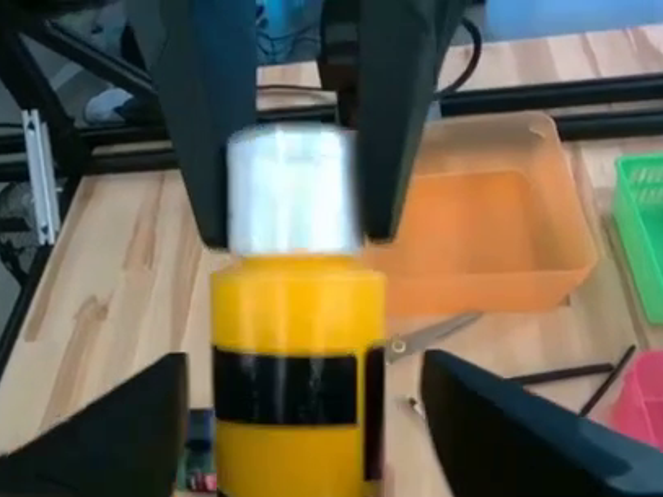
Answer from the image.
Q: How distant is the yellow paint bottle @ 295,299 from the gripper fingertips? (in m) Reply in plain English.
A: Distance from the claw tips to the yellow paint bottle @ 295,299 is estimated at 0.027 m.
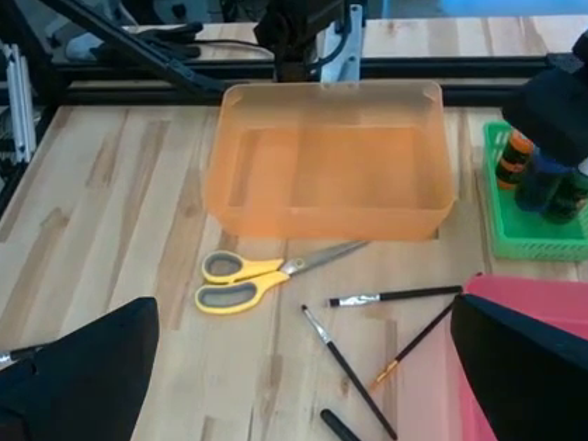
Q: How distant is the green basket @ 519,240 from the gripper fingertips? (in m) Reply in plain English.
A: Distance from the claw tips to the green basket @ 519,240 is estimated at 0.386 m.
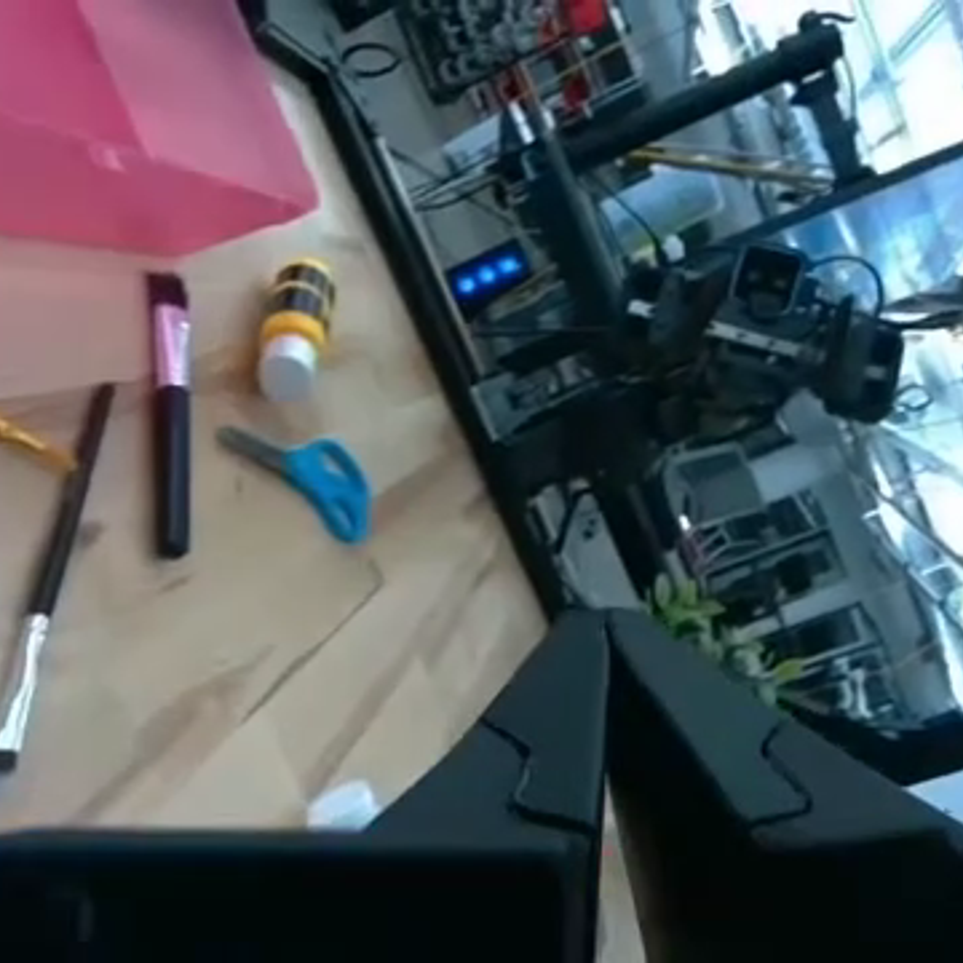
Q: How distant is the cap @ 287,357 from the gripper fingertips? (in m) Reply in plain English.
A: Distance from the claw tips to the cap @ 287,357 is estimated at 0.331 m.
